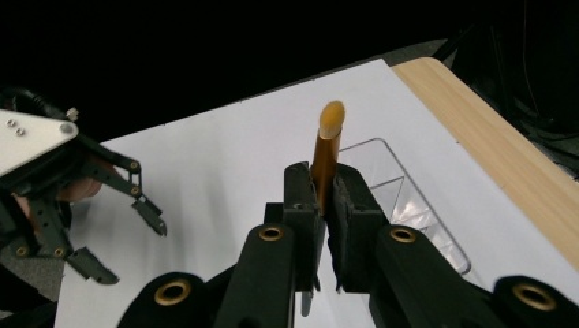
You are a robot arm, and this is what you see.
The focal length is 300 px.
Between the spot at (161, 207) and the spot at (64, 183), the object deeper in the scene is the spot at (161, 207).
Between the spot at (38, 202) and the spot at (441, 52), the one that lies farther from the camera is the spot at (441, 52).
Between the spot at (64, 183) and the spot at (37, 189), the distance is 3.2 centimeters.
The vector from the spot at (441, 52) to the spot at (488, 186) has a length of 110.2 centimeters.
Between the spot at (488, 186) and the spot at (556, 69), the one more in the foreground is the spot at (488, 186).
